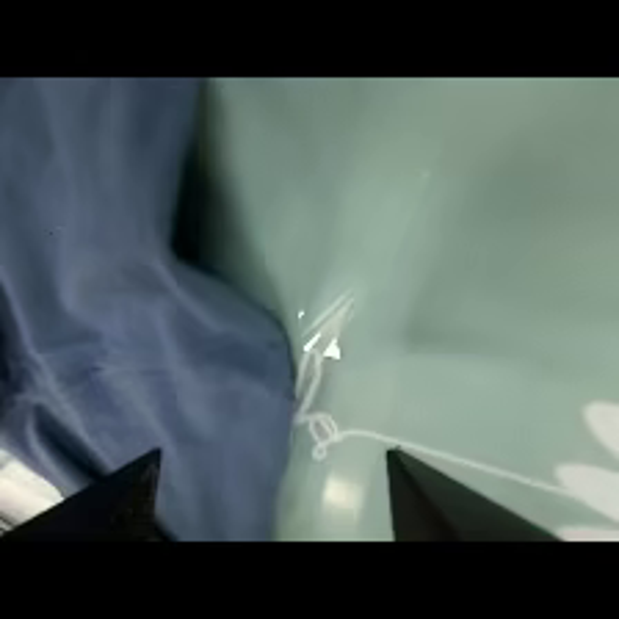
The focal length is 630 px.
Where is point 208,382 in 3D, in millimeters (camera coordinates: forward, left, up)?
(234, 22, -14)

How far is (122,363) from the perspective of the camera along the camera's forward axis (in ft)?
0.868

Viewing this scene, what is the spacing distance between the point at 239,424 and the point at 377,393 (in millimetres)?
67

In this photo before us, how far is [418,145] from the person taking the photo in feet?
0.484

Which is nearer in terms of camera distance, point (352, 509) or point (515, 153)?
point (515, 153)

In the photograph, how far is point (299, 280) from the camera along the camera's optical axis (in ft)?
0.614

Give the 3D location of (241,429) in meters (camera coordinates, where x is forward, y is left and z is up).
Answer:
(0.242, 0.010, -0.033)

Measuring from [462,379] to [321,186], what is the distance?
65mm

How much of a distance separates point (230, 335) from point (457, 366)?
79mm

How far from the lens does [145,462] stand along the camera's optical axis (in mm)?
178

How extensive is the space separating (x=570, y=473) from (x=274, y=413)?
0.098m

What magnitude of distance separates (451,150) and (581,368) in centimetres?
6.0

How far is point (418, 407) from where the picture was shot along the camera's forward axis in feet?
0.610

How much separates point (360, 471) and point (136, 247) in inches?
4.28

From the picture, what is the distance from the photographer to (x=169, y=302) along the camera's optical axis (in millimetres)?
224

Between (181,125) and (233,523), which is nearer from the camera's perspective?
(181,125)

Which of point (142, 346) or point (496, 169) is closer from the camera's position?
point (496, 169)

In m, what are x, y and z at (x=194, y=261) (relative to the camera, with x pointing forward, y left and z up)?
(0.216, 0.025, 0.028)

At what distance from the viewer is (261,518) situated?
0.270m

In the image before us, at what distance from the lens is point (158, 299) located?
226 millimetres

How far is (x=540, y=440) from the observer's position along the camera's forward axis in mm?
168
